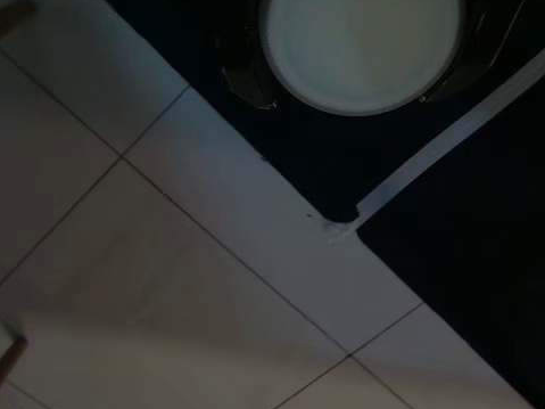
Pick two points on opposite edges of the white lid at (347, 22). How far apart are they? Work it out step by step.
Actual size ≈ 3.1 cm
Edges: (265, 22), (459, 22)
Apparent size = 459 - 265 = 194 px
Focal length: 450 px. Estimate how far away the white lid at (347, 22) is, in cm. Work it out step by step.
Distance from the camera = focal length · actual size / apparent size = 450 · 3.1 / 194 = 7.2 cm
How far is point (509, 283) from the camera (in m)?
0.870
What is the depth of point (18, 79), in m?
0.800
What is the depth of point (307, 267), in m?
0.884
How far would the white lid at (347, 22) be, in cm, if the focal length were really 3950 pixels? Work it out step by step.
Distance from the camera = focal length · actual size / apparent size = 3950 · 3.1 / 194 = 63.1 cm
